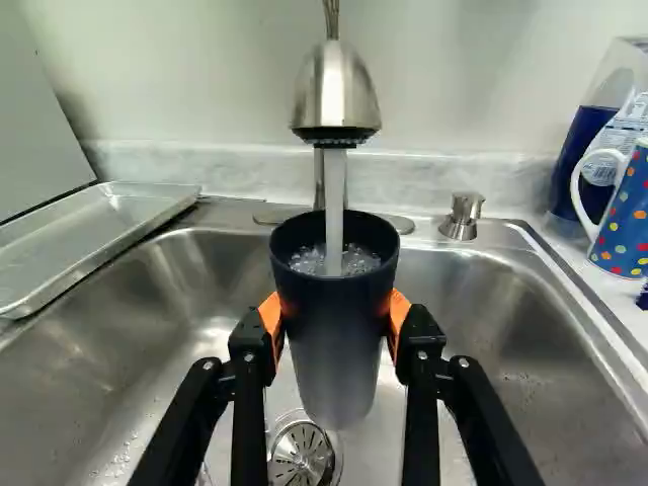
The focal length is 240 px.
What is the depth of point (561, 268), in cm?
28.7
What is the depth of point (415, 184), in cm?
40.5
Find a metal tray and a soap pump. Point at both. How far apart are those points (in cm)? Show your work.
Metal tray: pixel (90, 238), depth: about 35.0 cm
Soap pump: pixel (463, 215), depth: about 32.9 cm
Difference in the image plane: about 54.2 cm
Depth difference = 35.0 - 32.9 = 2.1 cm
Straight-line distance = sqrt(difference in the image plane^2 + depth difference^2) = sqrt(54.2^2 + 2.1^2) = 54.2 cm
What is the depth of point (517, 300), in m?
0.285
